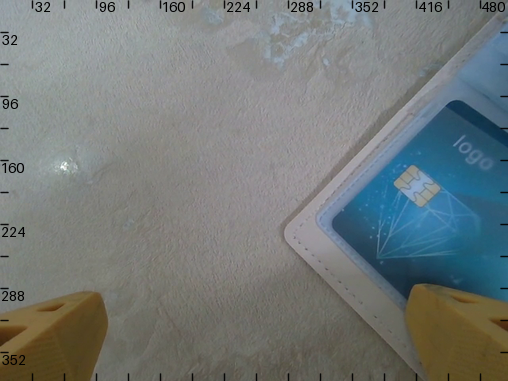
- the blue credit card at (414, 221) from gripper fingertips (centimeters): 5.6
